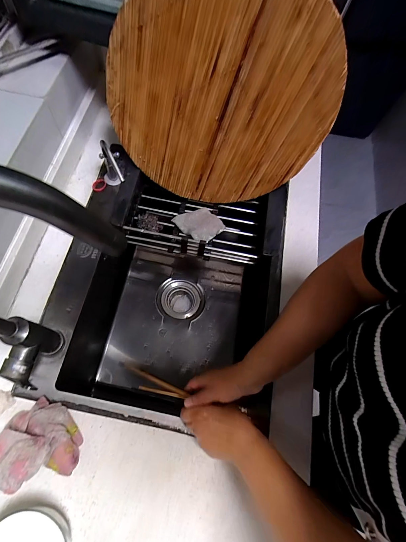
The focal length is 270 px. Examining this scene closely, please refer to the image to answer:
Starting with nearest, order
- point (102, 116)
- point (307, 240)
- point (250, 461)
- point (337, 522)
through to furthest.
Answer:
point (337, 522), point (250, 461), point (307, 240), point (102, 116)

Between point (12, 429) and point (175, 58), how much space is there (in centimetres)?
64.3

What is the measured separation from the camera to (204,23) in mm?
420

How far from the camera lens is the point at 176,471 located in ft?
1.33

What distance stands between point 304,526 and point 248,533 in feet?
0.52

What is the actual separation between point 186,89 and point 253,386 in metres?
0.52

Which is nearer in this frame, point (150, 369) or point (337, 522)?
point (337, 522)

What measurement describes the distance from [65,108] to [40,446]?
2.165 feet

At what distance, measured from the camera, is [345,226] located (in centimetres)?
150.4

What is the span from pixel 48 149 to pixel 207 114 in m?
0.35

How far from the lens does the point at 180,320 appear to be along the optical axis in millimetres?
721

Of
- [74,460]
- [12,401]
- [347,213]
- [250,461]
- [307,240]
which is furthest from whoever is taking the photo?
[347,213]

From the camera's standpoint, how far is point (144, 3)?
0.41m

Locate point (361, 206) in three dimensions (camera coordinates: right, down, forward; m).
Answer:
(0.835, -0.329, 1.520)

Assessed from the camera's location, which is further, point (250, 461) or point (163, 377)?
point (163, 377)

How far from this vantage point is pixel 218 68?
0.47m

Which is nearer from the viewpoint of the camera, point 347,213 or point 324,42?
point 324,42

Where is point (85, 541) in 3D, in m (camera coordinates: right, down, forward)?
(-0.174, 0.400, 0.352)

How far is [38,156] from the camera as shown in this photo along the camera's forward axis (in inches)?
22.81

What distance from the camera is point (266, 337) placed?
15.17 inches

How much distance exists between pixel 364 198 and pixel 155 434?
5.166ft

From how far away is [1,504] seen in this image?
35.7 cm

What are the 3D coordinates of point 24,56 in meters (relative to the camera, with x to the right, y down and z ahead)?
(-0.343, -0.405, 0.514)
